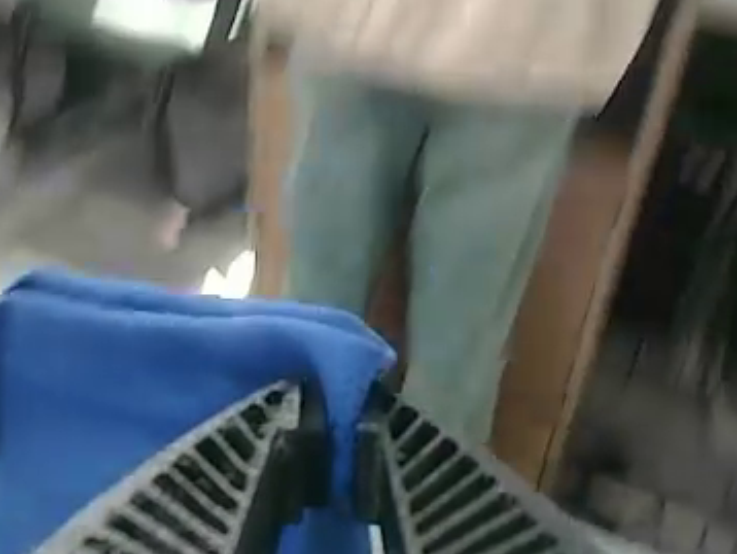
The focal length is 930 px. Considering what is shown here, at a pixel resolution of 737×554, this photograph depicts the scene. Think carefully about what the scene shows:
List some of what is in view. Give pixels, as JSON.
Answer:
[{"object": "blue shirt", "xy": [132, 384]}]

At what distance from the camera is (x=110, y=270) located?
72.49 inches

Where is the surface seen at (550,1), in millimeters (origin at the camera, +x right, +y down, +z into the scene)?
(173, -262, 877)

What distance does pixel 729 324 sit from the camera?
1818 millimetres

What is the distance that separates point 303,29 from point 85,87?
154.3 centimetres

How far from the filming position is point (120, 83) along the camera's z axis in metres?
2.410

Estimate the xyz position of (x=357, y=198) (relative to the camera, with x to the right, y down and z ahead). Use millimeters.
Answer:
(-13, -90, 1072)

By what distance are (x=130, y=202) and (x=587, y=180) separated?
1.167 metres

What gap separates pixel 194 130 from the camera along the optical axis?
2.278 meters

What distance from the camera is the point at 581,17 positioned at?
2.947 feet

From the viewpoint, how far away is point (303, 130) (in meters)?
1.053

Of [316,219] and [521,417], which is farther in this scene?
[521,417]

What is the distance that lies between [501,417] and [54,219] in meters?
1.070

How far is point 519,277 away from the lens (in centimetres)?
110.7

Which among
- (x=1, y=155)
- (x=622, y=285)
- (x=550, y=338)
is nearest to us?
(x=550, y=338)

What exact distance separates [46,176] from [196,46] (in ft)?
1.697

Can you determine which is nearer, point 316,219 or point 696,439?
point 316,219

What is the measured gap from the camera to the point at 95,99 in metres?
2.345
